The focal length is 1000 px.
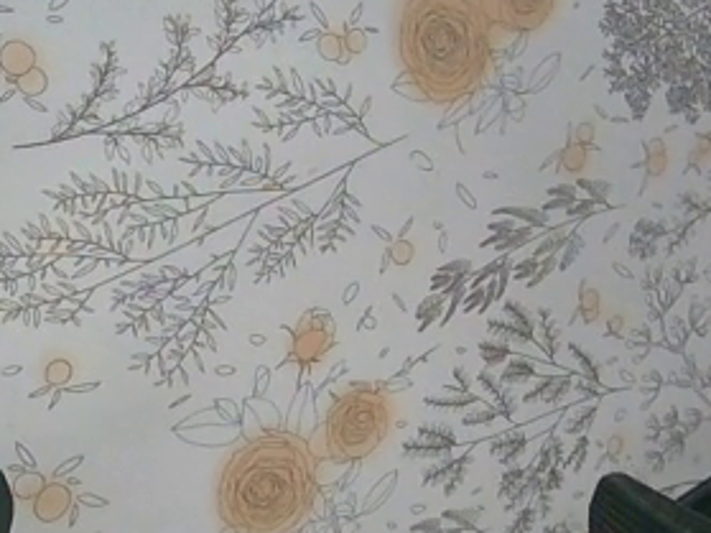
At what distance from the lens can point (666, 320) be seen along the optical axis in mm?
450

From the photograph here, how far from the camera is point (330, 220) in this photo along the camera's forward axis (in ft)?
1.151

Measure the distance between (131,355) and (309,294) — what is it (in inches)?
2.66

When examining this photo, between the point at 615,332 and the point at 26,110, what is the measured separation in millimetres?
262

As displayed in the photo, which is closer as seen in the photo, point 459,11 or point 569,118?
point 459,11

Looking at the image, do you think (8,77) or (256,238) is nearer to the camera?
(8,77)

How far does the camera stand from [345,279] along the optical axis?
357 mm

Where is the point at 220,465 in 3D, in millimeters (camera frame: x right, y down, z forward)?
(-46, 68, 337)

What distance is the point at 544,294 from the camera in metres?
0.409

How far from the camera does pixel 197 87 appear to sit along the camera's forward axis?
319mm

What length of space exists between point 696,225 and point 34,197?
293 millimetres

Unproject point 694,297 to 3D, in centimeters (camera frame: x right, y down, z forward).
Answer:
(15.2, 1.4, 45.8)

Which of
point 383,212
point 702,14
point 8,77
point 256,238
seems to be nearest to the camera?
point 8,77

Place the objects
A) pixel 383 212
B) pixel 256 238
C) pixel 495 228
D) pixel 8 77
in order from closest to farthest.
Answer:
1. pixel 8 77
2. pixel 256 238
3. pixel 383 212
4. pixel 495 228

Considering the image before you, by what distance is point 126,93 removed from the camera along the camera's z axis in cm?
30.7

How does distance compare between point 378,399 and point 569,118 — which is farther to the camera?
point 569,118

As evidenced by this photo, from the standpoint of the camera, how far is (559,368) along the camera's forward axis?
0.418 metres

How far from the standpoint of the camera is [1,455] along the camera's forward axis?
29.6 centimetres

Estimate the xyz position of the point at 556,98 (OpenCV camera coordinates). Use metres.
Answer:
(0.078, -0.064, 0.400)

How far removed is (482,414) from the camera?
1.309 feet

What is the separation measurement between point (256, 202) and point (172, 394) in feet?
0.227

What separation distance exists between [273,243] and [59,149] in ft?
0.257

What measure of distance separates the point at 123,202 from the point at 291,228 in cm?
6.0
